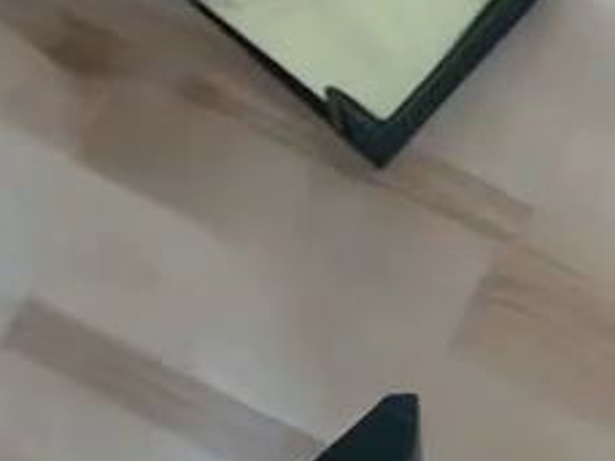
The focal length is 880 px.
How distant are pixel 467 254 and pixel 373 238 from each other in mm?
32

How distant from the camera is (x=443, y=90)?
281 mm

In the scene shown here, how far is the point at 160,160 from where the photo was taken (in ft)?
1.000

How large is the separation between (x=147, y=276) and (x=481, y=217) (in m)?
0.111

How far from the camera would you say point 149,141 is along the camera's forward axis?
0.306 m

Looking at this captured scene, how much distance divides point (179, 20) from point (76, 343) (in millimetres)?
113

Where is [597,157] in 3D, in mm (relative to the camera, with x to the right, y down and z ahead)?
(98, -25, 289)

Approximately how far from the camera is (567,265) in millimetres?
285

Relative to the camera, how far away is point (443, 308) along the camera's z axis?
288 millimetres

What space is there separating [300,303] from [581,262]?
0.094 metres

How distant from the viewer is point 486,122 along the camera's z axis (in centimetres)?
29.5

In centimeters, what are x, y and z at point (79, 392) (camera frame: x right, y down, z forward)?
(-7.2, 5.2, 29.6)

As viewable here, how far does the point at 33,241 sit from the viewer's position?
305 mm

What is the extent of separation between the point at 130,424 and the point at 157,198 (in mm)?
74

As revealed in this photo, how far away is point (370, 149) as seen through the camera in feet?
0.925

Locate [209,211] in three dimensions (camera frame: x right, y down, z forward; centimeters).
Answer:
(-3.1, -0.6, 30.1)

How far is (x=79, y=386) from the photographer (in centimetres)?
29.7

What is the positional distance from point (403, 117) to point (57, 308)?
0.422 feet
